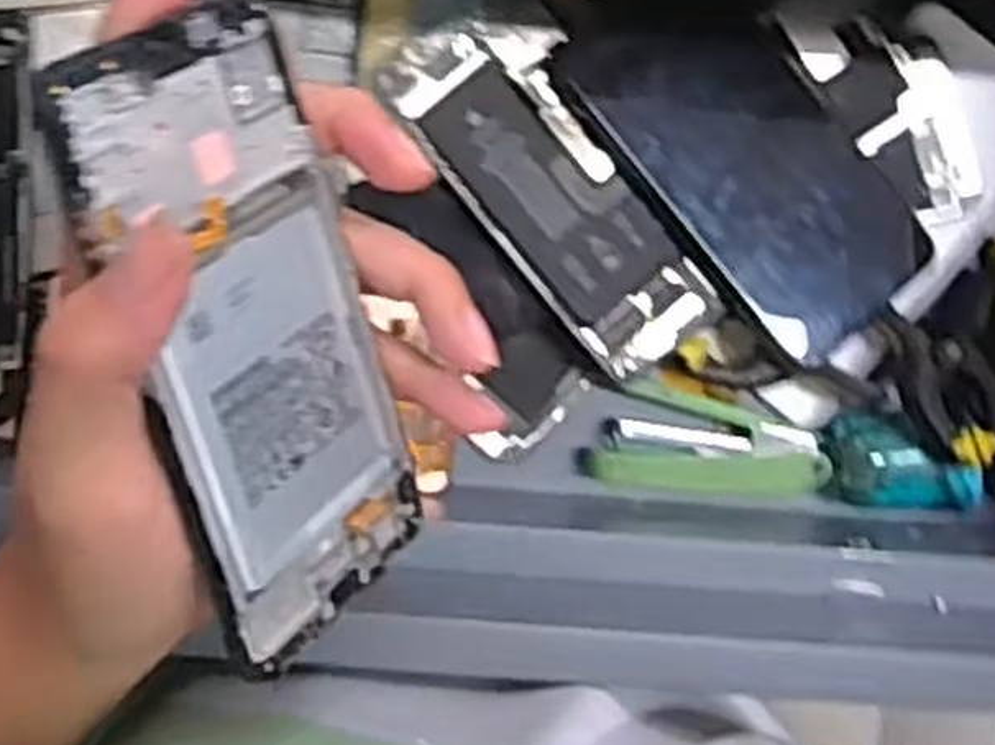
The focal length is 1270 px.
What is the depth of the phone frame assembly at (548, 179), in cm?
49.1
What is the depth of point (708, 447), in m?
0.494
